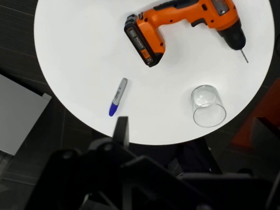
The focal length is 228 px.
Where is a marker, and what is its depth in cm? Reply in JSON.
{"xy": [118, 96], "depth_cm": 65.9}
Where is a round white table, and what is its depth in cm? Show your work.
Location: (79, 42)
Opposite edges: (40, 65), (269, 65)
Apparent size = 269 - 40 = 229 px
True size: about 60.9 cm
Distance = focal length * true size / apparent size = 228 * 60.9 / 229 = 60.6 cm
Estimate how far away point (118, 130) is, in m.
0.135
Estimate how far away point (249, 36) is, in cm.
55.6
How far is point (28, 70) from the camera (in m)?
1.457
